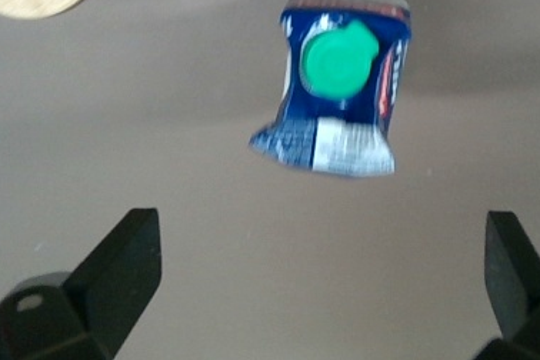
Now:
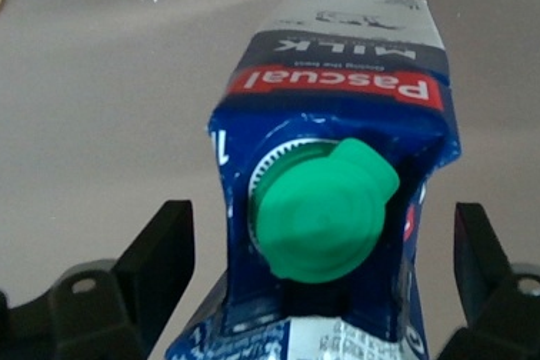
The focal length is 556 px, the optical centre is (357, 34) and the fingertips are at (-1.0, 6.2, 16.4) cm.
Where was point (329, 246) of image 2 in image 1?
[342, 76]
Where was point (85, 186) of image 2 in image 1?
[145, 125]
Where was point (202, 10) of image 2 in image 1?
out of view
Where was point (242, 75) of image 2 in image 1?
[294, 1]
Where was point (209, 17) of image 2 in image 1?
[246, 2]
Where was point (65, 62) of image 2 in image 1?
[137, 30]
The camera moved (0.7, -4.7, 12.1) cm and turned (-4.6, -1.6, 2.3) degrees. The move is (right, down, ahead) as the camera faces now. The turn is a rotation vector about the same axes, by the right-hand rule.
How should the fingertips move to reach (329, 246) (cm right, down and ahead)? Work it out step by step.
In image 1: (342, 76)
Lens distortion: small
Without the rotation = (342, 76) rotated by (4.6, 1.6, -2.3) degrees = (358, 32)
Disparity in y = 32 - 246 = -214 px
Pixels from centre = 32 - 34 = -2 px
Depth = (focal length * move down - pixels from centre * move ahead) / disparity = (556 * (-4.7) - (-2) * 12.1) / (-214) = (-2613.2 - (-24.2)) / (-214) = -2589 / (-214) = 12.1 cm
Right of the camera = (x - centre x) * depth / focal length = (329 - 357) * 12.1 / 556 = -0.6 cm
Down from the camera = (y - centre y) * depth / focal length = (246 - 34) * 12.1 / 556 = 4.6 cm
Offset = (right, down, depth) - fingertips = (-0.6, 4.6, 12.1) - (-1.0, 6.2, 16.4) = (0.4, -1.6, -4.3) cm
Between the fingers? no
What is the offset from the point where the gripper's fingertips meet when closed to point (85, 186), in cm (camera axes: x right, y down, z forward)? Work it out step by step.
In image 1: (145, 125)
Lens distortion: small
Without the rotation = (145, 125) rotated by (4.6, 1.6, -2.3) degrees = (168, 87)
Disparity in y = 87 - 186 = -99 px
Pixels from centre = 87 - 34 = 53 px
Depth = (focal length * move down - pixels from centre * move ahead) / disparity = (556 * (-4.7) - 53 * 12.1) / (-99) = (-2613.2 - 641.3) / (-99) = -3254.5 / (-99) = 32.9 cm
Right of the camera ≈ -16.2 cm
Down from the camera ≈ 9.0 cm
Offset = (right, down, depth) - fingertips = (-16.2, 9.0, 32.9) - (-1.0, 6.2, 16.4) = (-15.2, 2.8, 16.5) cm
Between the fingers? no
